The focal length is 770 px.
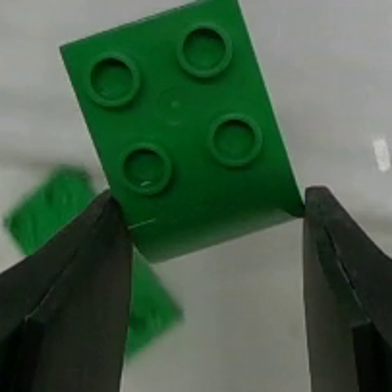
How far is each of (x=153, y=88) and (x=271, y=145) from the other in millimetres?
23

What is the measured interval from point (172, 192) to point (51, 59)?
14.1cm

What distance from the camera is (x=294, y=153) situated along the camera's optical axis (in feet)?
0.77

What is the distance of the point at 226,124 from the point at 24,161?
0.15m

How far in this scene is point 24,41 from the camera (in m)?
0.27

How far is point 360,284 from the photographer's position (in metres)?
0.09

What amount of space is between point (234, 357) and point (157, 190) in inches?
4.98

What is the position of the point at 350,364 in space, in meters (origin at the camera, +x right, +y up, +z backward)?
(0.015, -0.016, -0.077)

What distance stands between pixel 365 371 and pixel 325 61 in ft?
0.57

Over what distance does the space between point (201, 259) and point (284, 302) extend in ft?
0.10

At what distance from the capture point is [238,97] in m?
0.14

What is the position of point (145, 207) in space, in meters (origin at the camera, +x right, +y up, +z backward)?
(-0.009, -0.002, -0.137)

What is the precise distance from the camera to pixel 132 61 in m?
0.13

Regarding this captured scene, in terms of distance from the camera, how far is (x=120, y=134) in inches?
5.33

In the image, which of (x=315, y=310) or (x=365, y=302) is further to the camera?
(x=315, y=310)

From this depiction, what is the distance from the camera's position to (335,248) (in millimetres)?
108

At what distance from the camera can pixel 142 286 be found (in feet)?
0.81

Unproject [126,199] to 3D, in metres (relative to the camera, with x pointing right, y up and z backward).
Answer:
(-0.012, 0.000, -0.137)

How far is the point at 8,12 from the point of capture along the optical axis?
0.27 m
